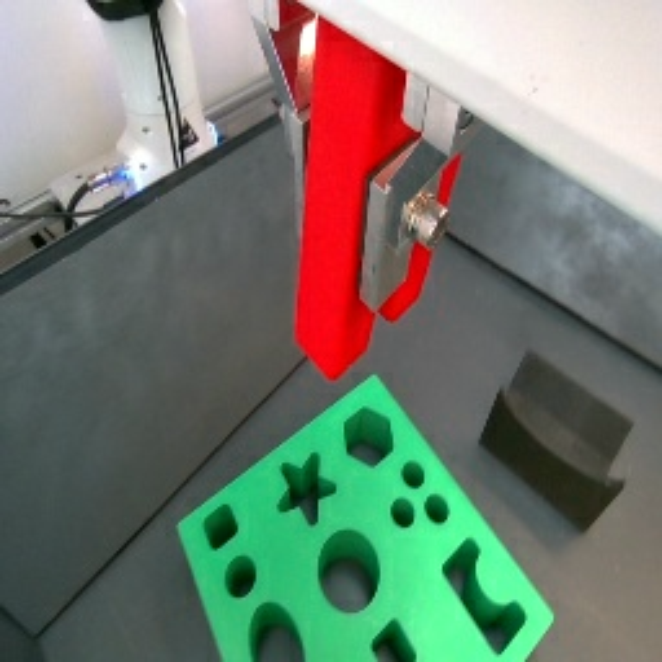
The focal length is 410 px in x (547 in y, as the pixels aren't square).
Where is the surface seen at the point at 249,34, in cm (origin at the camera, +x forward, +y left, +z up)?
(98.3, 18.0, 54.8)

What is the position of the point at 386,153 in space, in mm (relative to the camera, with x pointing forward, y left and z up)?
(117, -18, 39)

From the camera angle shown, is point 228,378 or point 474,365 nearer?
point 228,378

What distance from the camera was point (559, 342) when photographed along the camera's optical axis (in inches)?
21.26

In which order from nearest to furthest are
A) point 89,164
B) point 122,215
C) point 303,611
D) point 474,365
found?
point 303,611, point 122,215, point 474,365, point 89,164

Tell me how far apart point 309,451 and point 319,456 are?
11 millimetres

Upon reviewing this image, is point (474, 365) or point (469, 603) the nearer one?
point (469, 603)

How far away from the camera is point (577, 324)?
55.7 cm

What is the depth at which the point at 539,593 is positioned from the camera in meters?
0.377

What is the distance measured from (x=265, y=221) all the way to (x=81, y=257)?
0.659 feet

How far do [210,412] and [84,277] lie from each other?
6.37 inches

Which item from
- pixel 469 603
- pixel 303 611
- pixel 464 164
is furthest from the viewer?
pixel 464 164

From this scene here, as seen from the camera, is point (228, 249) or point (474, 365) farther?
point (474, 365)

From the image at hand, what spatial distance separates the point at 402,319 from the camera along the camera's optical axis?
1.842 ft

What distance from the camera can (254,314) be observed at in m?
0.482

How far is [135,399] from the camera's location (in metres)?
0.407

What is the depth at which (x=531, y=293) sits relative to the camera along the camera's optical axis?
58.9cm

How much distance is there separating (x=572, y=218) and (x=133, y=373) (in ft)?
1.920

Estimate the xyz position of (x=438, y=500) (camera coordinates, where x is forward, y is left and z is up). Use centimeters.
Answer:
(38.0, -10.8, -11.8)

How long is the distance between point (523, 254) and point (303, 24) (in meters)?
0.556

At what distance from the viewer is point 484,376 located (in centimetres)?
51.0

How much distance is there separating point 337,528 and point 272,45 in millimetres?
310

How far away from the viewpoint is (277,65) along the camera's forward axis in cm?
12.3
